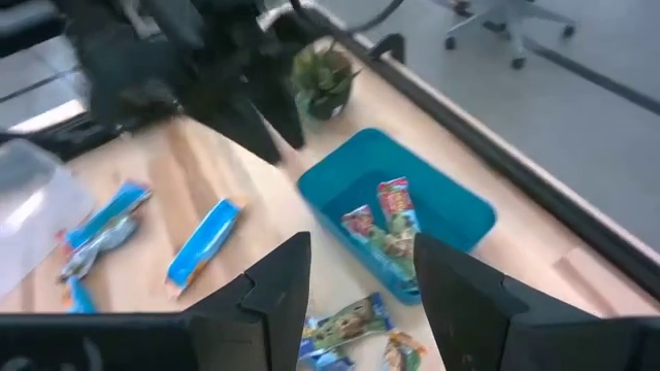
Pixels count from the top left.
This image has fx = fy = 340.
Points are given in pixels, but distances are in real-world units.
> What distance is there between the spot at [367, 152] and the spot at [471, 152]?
I'd say 0.144 m.
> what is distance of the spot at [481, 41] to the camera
Close to 1.800 m.
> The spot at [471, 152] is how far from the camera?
0.451 m or so.
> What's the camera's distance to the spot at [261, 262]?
Close to 0.081 m.
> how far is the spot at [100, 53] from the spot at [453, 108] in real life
About 0.439 m apart.
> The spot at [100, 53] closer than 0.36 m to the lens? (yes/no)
Yes
